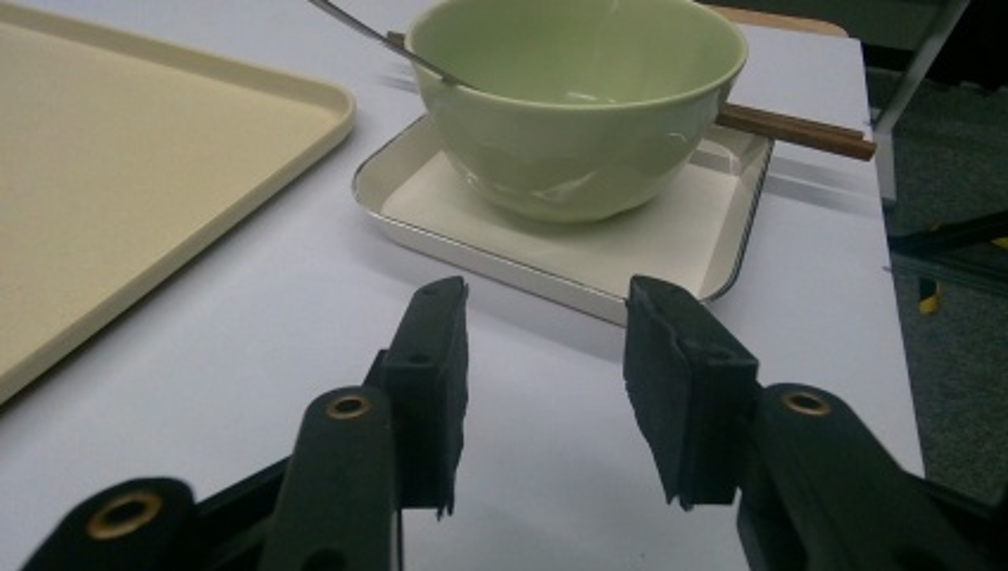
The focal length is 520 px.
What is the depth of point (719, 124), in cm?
24.3
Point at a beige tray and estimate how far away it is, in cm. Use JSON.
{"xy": [158, 134], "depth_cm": 26.1}
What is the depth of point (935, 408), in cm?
90.6
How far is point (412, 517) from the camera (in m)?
0.14
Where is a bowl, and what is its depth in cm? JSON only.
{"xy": [602, 77], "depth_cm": 24.2}
